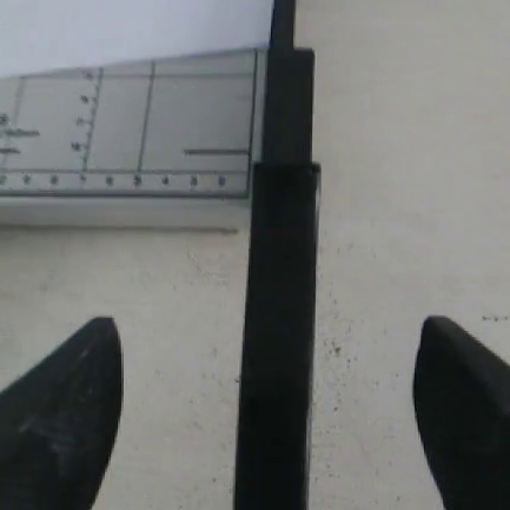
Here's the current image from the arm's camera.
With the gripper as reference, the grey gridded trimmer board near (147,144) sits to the left.
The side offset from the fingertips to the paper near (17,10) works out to 10.2 cm left.
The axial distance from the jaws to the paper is 15.0 cm.
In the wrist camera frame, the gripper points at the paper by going up.
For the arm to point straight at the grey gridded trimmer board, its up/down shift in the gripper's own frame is 1.8 cm up.
